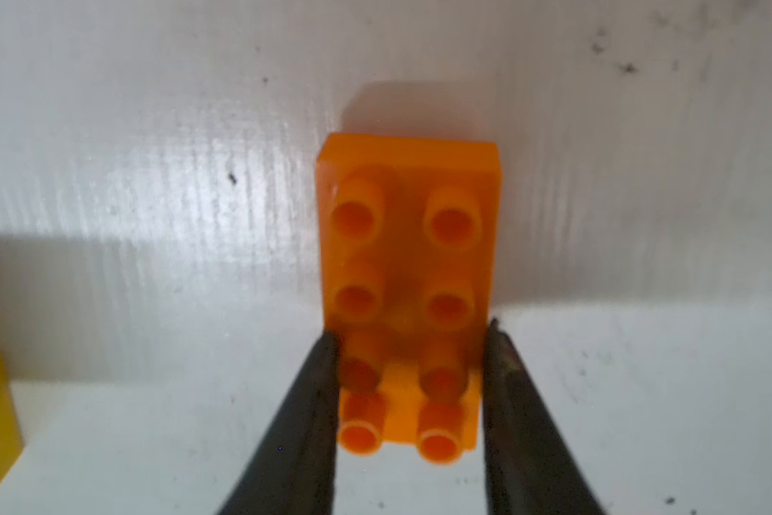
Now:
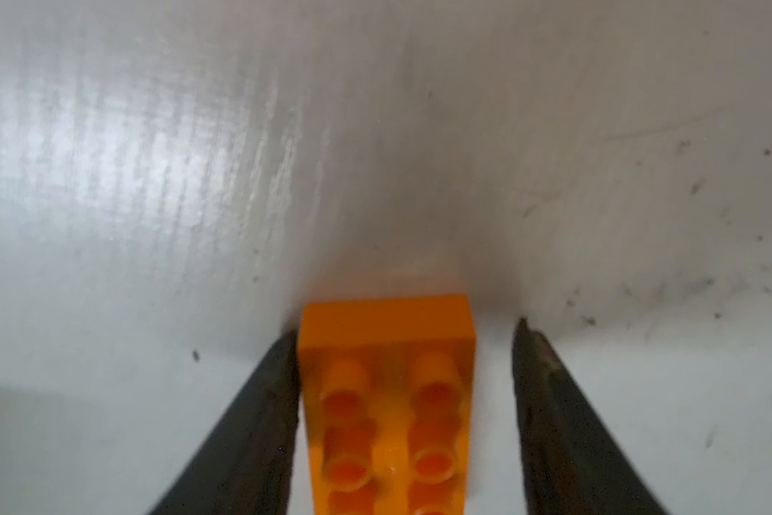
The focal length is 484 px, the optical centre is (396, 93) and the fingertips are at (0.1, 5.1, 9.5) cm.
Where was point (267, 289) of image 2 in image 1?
[277, 91]
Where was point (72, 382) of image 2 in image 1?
[135, 226]
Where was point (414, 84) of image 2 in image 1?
out of view
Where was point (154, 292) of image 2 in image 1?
[180, 111]
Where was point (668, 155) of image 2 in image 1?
out of view
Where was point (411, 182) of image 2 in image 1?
out of view
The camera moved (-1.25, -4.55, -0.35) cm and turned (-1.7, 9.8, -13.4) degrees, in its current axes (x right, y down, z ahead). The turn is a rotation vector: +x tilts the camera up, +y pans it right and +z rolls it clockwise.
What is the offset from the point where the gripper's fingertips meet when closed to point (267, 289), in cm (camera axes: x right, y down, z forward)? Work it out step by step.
In image 1: (277, 91)
Lens distortion: small
With the camera's turn undone = (277, 91) rotated by (1.7, -9.8, 13.4) degrees = (191, 37)
Parallax in y = 37 - 289 = -252 px
Pixels from centre = 37 - 93 = -56 px
Depth = (focal length * move down - pixels from centre * move ahead) / parallax = (484 * (-4.55) - (-56) * (-0.35)) / (-252) = (-2202.2 - 19.6) / (-252) = -2221.8 / (-252) = 8.8 cm
Right of the camera ~ -2.4 cm
Down from the camera ~ 3.3 cm
Offset = (right, down, depth) - fingertips = (-2.4, 3.3, 8.8) - (0.1, 5.1, 9.5) = (-2.5, -1.8, -0.7) cm
Between the fingers? no
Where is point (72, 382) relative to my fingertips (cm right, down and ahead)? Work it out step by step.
In image 1: (135, 226)
Lens distortion: small
With the camera's turn undone = (135, 226) rotated by (1.7, -9.8, 13.4) degrees = (-8, 144)
Parallax in y = 144 - 382 = -238 px
Pixels from centre = 144 - 93 = 51 px
Depth = (focal length * move down - pixels from centre * move ahead) / parallax = (484 * (-4.55) - 51 * (-0.35)) / (-238) = (-2202.2 - (-17.85)) / (-238) = -2184.35 / (-238) = 9.2 cm
Right of the camera ~ -6.2 cm
Down from the camera ~ 5.1 cm
Offset = (right, down, depth) - fingertips = (-6.2, 5.1, 9.2) - (0.1, 5.1, 9.5) = (-6.3, 0.0, -0.3) cm
Between the fingers? no
